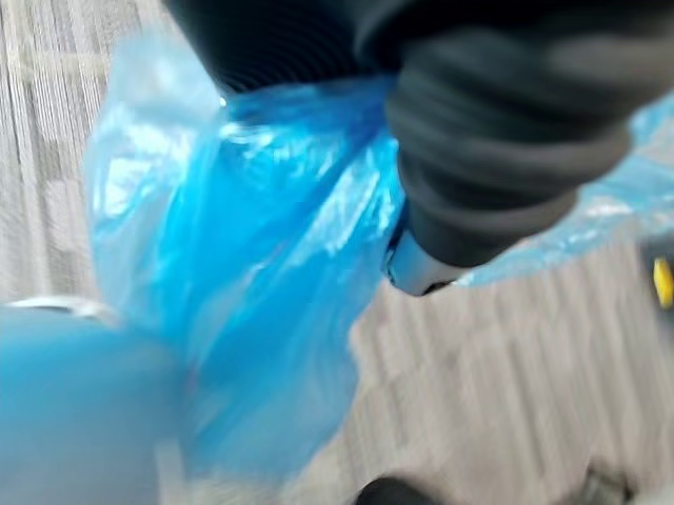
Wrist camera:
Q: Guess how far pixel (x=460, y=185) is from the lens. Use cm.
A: 5.9 cm.
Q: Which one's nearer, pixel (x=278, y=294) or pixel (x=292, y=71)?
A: Pixel (x=292, y=71).
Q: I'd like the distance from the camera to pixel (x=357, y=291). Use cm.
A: 11.6 cm.
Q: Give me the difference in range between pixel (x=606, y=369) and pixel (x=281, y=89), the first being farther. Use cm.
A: 97.7 cm.
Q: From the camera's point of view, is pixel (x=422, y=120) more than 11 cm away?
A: No.
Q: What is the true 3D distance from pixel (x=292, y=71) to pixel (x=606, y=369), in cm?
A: 136.7 cm.
